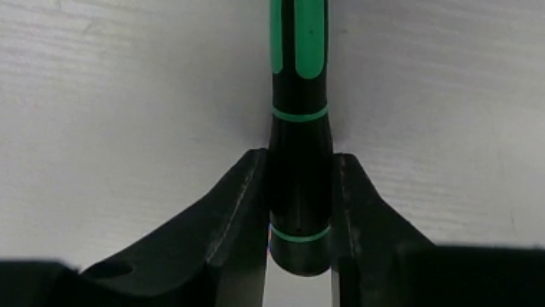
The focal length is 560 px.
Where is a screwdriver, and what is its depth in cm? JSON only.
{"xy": [300, 134], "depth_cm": 12.8}
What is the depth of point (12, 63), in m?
0.134
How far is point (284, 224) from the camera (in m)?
0.139
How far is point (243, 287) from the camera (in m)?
0.094
